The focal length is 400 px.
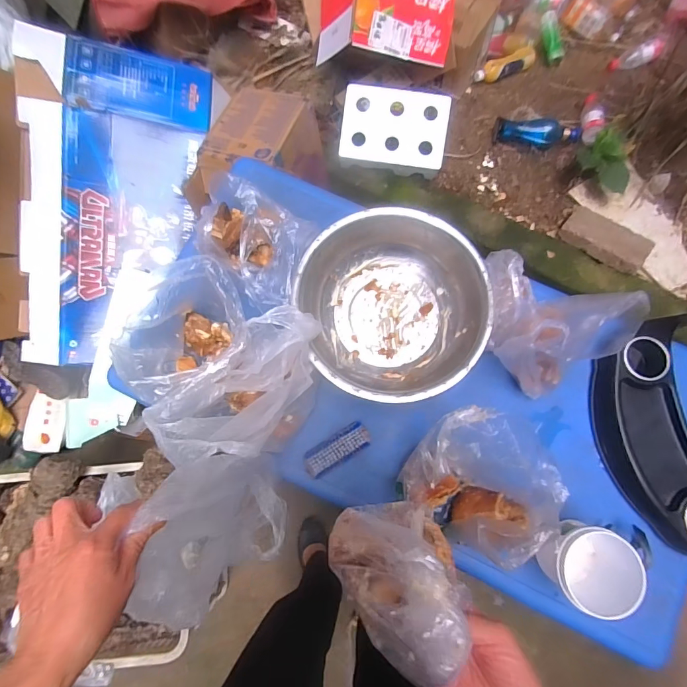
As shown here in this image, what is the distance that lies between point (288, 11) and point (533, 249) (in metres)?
1.050

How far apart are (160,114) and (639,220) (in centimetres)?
134.7

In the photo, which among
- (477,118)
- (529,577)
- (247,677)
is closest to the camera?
(247,677)

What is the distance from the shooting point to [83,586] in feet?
1.050

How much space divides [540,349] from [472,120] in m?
0.934

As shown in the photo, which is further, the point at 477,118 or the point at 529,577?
the point at 477,118

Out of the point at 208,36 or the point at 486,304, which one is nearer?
the point at 486,304

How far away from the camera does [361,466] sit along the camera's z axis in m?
0.782

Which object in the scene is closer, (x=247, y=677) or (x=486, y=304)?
(x=247, y=677)

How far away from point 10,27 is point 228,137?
52.4 centimetres

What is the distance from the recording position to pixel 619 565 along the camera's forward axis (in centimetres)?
66.3

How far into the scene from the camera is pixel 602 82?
1308 mm

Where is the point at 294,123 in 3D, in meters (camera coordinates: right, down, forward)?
(-0.118, -0.525, 0.960)

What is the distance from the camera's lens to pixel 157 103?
1019mm

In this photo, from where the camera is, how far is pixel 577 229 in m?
1.145

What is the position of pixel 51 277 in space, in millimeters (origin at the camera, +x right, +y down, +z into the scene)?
(-748, -168, 1029)

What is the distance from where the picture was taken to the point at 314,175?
1.121 metres

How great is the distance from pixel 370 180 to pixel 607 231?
68.3 centimetres

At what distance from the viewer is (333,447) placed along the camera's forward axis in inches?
29.22

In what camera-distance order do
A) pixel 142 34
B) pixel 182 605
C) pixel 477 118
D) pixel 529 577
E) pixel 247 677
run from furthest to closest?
pixel 477 118 > pixel 142 34 > pixel 529 577 > pixel 247 677 > pixel 182 605

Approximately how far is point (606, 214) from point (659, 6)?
906 millimetres

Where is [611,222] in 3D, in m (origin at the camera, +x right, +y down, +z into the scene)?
(0.762, -0.345, 1.142)

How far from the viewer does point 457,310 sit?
80.0cm
